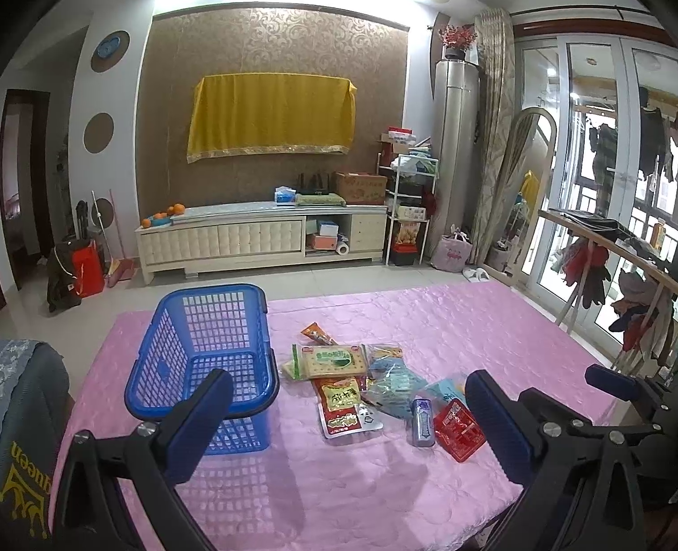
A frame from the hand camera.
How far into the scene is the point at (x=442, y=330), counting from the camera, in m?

Close to 0.573m.

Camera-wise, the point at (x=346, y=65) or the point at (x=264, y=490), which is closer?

The point at (x=264, y=490).

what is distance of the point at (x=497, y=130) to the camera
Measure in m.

The camera is 1.604m from the point at (x=497, y=130).

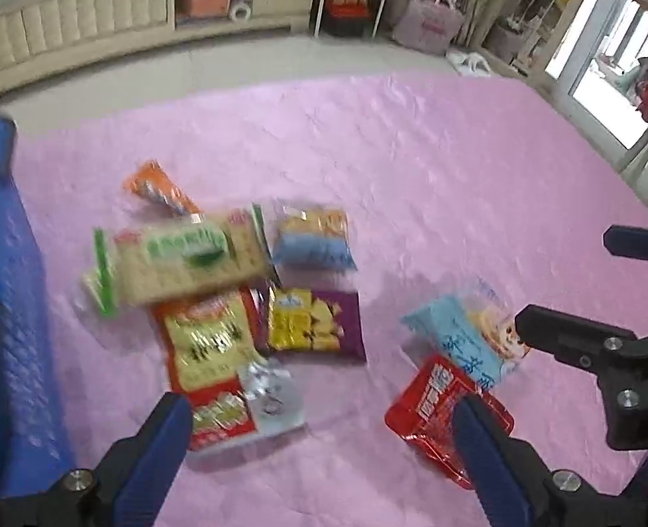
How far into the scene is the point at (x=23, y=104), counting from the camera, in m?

Close to 1.061m.

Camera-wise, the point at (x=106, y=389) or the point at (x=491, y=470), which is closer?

The point at (x=491, y=470).

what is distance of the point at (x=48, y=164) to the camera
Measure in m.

The camera is 0.336m from the point at (x=48, y=164).

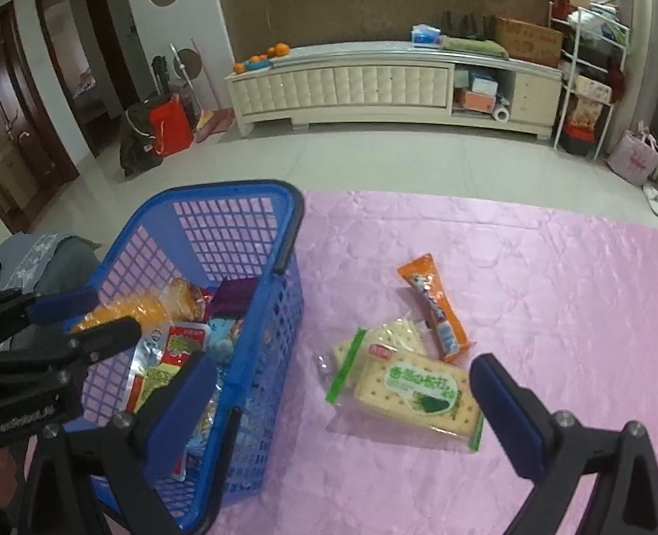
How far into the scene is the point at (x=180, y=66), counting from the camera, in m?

Close to 1.460m.

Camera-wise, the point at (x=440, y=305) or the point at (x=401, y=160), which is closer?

The point at (x=440, y=305).

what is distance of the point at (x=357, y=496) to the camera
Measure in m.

The camera is 0.187m from the point at (x=357, y=496).

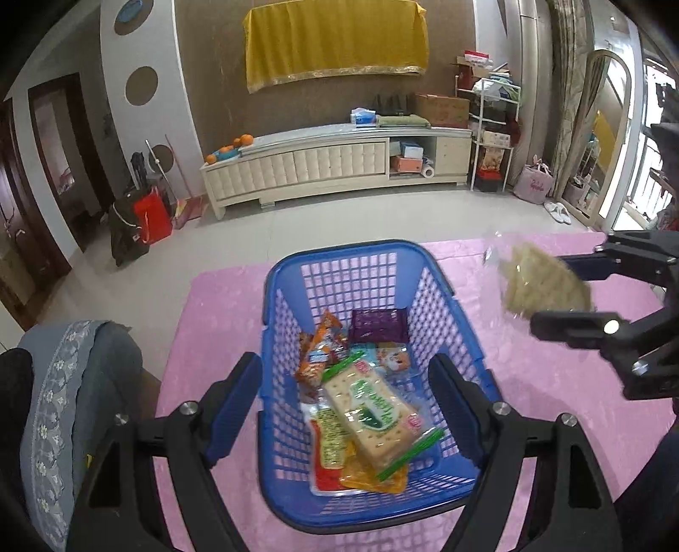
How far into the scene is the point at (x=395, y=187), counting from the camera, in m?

Close to 1.595m.

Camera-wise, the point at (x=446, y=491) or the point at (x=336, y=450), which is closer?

The point at (x=446, y=491).

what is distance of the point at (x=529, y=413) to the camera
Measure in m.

The camera is 0.236m from the point at (x=529, y=413).

